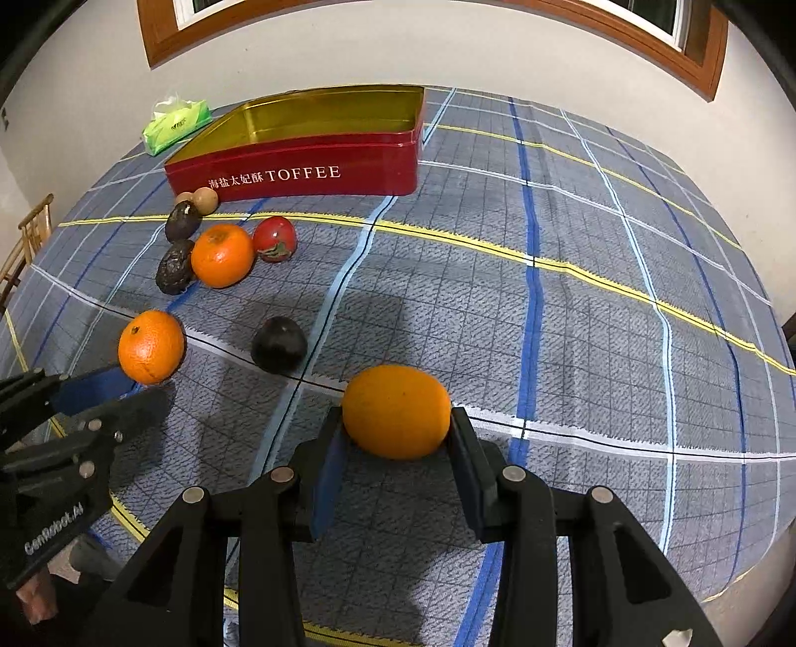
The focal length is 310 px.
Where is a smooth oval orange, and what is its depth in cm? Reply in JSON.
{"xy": [396, 409], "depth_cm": 10.2}
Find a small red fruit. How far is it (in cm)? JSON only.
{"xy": [274, 234], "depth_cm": 16.1}
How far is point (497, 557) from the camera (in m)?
0.10
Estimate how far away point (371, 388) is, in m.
0.11
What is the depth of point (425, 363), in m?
0.14
